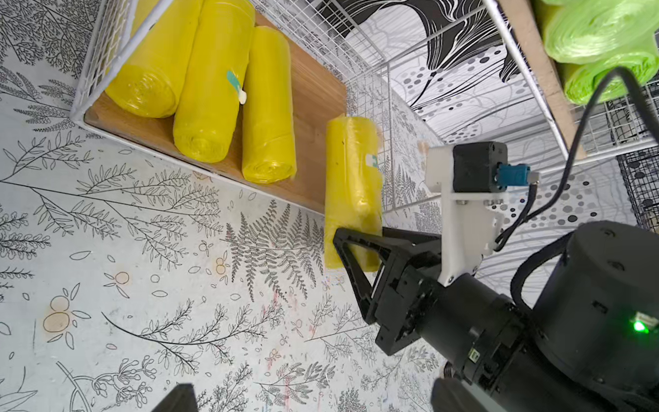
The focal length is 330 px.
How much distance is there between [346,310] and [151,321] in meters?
0.233

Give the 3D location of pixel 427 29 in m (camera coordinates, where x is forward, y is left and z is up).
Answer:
(0.569, -0.162, 0.276)

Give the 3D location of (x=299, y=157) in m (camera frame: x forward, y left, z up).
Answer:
(0.376, 0.034, 0.051)

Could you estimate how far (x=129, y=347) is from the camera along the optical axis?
21.9cm

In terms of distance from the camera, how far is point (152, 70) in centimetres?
20.7

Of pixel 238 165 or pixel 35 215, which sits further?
pixel 238 165

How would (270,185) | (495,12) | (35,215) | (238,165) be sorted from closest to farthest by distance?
(495,12) → (35,215) → (238,165) → (270,185)

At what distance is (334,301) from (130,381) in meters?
0.226

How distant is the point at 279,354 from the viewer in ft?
1.040

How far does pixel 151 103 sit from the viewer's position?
23.0 cm

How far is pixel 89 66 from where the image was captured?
22.7 cm

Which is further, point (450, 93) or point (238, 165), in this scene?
point (450, 93)

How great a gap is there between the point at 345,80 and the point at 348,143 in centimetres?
24.3

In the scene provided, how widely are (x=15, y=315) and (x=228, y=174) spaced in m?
0.169

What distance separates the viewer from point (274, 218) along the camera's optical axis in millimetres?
345

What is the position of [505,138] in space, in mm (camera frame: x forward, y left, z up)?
(838, -423, 153)

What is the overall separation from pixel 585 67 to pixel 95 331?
32.9 cm

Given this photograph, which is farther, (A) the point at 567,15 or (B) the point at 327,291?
(B) the point at 327,291

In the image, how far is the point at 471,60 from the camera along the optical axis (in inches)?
25.09

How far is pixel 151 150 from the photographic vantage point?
0.823ft

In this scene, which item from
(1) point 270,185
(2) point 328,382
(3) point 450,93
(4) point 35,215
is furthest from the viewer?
(3) point 450,93

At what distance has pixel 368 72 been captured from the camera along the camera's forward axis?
57.4 cm

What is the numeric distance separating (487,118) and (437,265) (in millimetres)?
675
